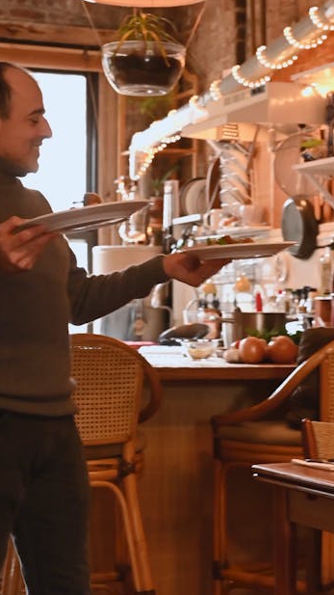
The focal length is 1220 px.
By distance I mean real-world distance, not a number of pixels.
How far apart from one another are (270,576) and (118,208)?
6.08ft

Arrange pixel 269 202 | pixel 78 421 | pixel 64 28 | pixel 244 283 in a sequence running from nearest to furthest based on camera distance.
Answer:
pixel 78 421
pixel 244 283
pixel 269 202
pixel 64 28

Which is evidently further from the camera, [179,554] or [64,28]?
[64,28]

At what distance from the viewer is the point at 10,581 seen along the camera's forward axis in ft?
11.0

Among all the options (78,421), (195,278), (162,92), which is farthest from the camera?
(162,92)

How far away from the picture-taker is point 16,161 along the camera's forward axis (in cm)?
251

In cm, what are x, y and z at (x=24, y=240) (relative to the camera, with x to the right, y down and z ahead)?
(-26, -10, 224)

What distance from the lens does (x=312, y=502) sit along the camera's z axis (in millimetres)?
2552

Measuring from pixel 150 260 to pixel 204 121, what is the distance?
4561 millimetres

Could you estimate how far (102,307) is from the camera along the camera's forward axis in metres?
2.77

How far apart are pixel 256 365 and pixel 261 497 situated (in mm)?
475

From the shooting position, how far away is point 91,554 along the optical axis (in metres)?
3.93

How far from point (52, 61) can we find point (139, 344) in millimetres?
3238

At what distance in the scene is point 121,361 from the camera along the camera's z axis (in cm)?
348

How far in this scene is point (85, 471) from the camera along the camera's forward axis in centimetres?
255

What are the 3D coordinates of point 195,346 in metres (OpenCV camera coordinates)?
(0.10, 0.18, 4.37)

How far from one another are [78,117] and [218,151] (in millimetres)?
1620

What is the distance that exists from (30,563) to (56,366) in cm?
41

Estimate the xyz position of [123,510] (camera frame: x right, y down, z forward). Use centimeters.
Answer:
(-12, 61, 347)

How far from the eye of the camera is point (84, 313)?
2.78 metres

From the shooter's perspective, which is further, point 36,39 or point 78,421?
point 36,39

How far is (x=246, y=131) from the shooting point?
7.44m

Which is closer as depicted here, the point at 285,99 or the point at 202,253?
the point at 202,253
